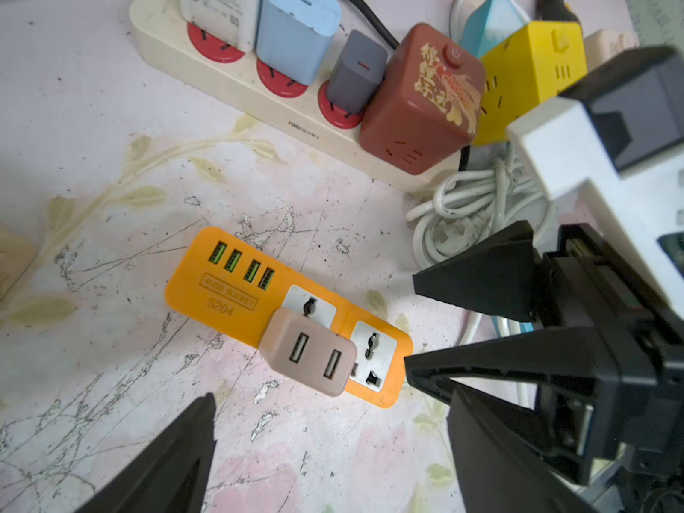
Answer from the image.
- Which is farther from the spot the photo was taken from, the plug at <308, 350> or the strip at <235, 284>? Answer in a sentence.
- For the plug at <308, 350> versus the strip at <235, 284>, the deeper object is the strip.
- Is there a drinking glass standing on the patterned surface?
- No, there is no drinking glass on the surface.
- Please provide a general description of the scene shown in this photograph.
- The photograph shows a worn, pale surface with a floral pattern, on which an orange power strip with a small pinkish adapter rests. Behind it, a cream power strip holds several plugs and adapters in various colours, with a bundle of white cable nearby. Black gripper parts are visible at the right and along the lower edge.
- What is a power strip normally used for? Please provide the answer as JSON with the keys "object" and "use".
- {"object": "power strip", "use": "supplying electricity to several devices from a single wall outlet"}
